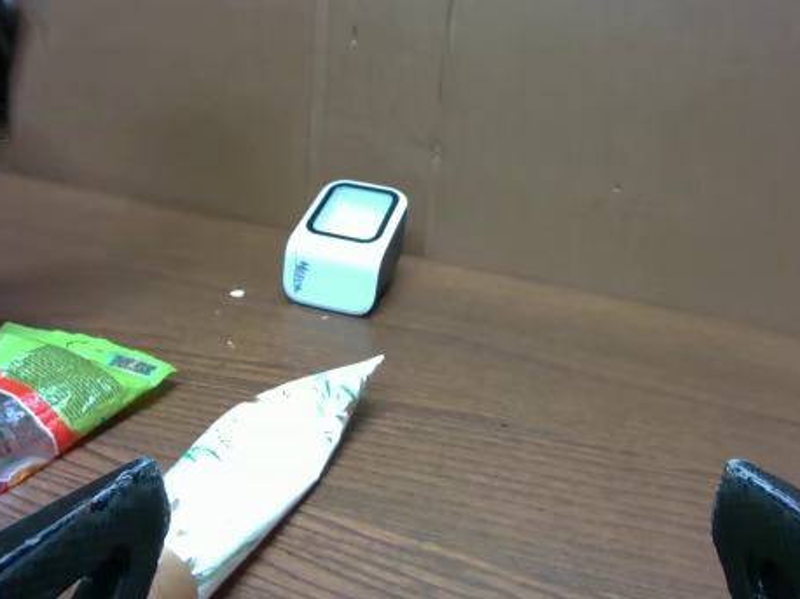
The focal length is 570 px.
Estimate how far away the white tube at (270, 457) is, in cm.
31.0
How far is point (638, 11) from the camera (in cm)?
52.5
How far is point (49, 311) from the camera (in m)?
0.47
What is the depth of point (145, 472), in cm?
9.0
